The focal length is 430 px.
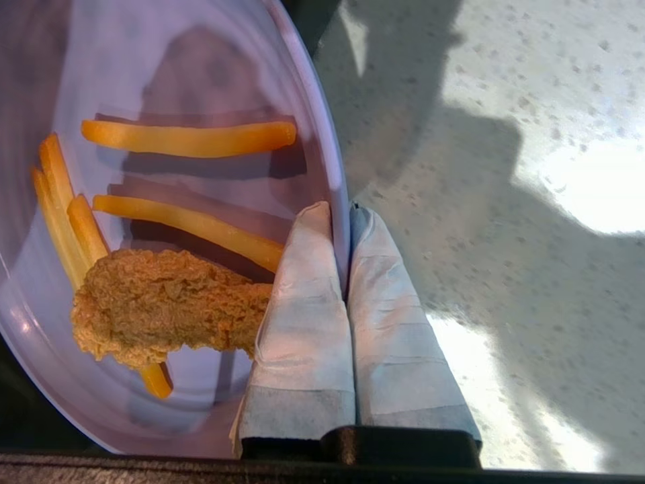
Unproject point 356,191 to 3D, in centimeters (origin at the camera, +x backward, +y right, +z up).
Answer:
(-21.1, 1.6, 2.4)

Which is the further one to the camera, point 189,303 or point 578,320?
point 578,320

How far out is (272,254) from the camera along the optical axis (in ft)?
0.49

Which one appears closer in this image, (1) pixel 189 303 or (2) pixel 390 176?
(1) pixel 189 303

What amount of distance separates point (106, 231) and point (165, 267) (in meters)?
0.06

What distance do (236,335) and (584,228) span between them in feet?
0.48

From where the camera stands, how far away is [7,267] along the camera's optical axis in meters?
0.19

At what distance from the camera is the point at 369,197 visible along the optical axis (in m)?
0.21

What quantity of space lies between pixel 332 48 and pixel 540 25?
8.3 cm

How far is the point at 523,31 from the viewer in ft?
0.56

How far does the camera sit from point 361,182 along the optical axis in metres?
0.21

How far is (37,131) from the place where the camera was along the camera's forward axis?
0.608 ft

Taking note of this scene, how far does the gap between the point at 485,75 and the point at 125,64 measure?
0.14 m

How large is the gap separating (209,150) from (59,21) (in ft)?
0.28

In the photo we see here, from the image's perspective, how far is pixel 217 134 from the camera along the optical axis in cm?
15.7

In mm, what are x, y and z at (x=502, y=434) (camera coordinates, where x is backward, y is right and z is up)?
(-221, 90, -96)

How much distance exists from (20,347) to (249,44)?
0.17m

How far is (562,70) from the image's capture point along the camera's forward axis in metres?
0.17

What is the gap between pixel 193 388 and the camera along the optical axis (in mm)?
179

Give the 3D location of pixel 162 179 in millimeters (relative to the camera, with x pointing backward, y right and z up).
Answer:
(-175, -67, 26)
